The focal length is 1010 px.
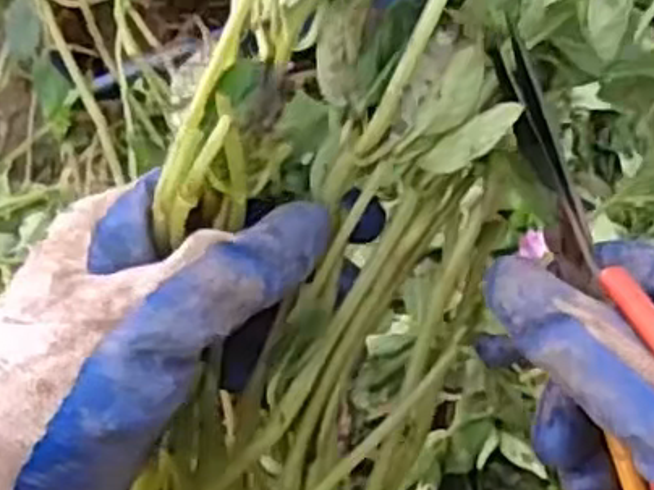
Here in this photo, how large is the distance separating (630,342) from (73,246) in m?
0.155

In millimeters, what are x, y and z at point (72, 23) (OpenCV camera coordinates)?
(-178, -158, 770)

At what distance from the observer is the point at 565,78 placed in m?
0.334

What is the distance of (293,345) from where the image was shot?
1.014 ft

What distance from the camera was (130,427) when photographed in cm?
28.0

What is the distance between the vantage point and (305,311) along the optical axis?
0.307 metres

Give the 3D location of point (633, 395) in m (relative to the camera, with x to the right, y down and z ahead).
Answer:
(0.078, 0.039, 0.249)

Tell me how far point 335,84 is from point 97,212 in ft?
0.264

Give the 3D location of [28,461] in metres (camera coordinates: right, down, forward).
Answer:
(-0.075, 0.056, 0.275)

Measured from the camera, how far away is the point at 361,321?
0.317 metres

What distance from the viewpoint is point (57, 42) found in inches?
29.98

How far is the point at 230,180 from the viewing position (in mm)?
301

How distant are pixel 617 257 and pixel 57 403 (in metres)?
0.158

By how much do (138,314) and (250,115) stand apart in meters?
0.066

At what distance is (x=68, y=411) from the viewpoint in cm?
27.2

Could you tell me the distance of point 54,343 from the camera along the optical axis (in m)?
0.275
